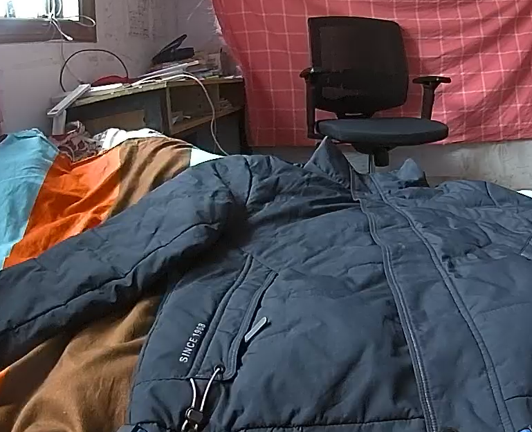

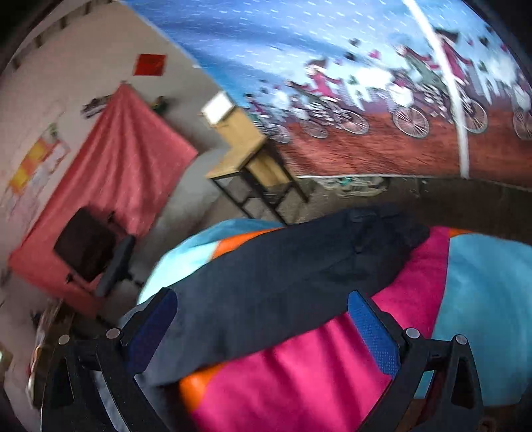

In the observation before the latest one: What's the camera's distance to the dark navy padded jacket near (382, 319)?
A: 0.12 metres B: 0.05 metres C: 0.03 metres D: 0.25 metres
D
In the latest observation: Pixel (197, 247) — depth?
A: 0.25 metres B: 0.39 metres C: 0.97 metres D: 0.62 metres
B
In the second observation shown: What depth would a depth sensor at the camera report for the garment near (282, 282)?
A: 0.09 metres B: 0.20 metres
B
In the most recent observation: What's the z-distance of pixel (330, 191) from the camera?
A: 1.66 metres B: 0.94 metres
B
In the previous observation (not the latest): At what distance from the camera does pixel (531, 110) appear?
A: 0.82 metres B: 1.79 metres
B
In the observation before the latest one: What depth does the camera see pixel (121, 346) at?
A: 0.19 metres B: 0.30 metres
B
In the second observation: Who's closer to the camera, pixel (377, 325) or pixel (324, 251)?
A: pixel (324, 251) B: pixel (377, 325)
B
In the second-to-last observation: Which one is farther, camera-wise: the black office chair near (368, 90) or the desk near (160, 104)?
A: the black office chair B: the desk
A
